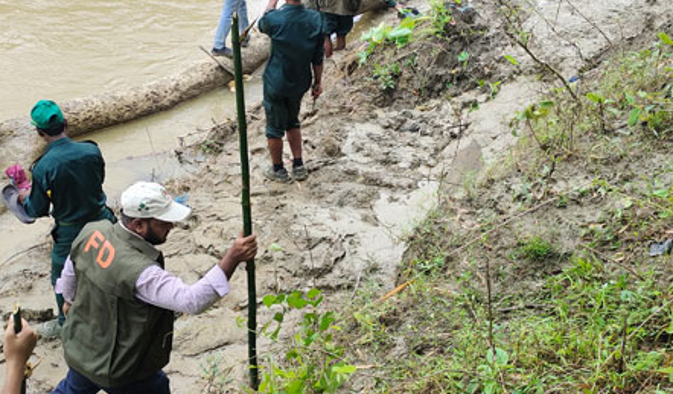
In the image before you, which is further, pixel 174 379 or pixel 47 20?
pixel 47 20

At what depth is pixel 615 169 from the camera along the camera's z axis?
4.79 metres

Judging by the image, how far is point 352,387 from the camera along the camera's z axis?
3847 mm

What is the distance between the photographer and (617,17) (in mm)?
7105

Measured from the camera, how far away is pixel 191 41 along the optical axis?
406 inches

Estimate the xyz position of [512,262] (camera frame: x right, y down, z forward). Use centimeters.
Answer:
(108, 40, 436)

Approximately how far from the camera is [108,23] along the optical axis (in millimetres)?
10694

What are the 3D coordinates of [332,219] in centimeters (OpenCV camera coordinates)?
(-3, 19, 588)

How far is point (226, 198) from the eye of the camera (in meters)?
6.58

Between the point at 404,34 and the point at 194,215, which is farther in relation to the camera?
the point at 194,215

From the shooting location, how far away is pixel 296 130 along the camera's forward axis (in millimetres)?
6595

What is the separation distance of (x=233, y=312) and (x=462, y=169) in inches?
87.4

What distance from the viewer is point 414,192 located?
6005 mm

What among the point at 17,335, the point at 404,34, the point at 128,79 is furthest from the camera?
the point at 128,79

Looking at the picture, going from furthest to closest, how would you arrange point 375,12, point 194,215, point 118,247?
point 375,12 > point 194,215 > point 118,247

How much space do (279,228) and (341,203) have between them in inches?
23.4

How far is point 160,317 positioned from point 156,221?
47 cm

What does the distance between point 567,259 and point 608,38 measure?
334 centimetres

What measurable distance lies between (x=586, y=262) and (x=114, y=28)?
8469 millimetres

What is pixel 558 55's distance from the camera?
6.83m

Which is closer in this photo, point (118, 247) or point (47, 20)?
point (118, 247)

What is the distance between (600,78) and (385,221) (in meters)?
2.25

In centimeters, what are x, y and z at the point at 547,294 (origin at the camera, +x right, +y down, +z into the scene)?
(120, 55, 402)
